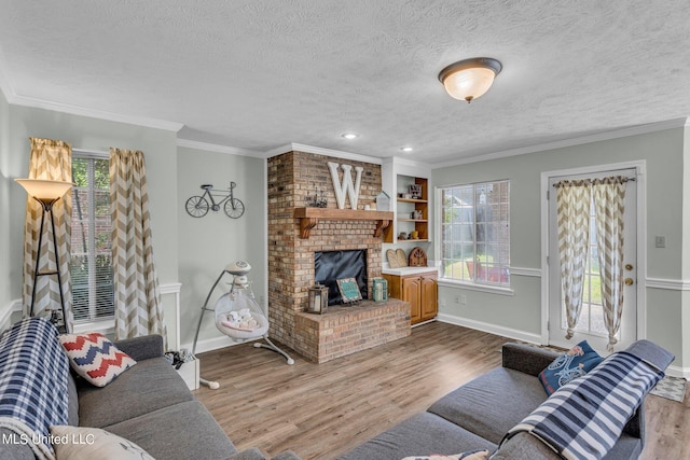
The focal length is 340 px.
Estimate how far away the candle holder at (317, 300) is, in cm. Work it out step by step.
Edge pixels: (318, 283), (317, 313)
Actual size ≈ 36.5 cm
Apparent size = √((318 - 317)² + (313 - 283)²) = 30 px
Distance = focal length × actual size / apparent size = 340 × 36.5 / 30 = 413.7 cm
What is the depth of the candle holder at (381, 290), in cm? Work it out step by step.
Edge pixels: (380, 277), (380, 301)
Actual size ≈ 33.9 cm
Apparent size = 301 - 277 = 24 px
Distance = focal length × actual size / apparent size = 340 × 33.9 / 24 = 480.2 cm
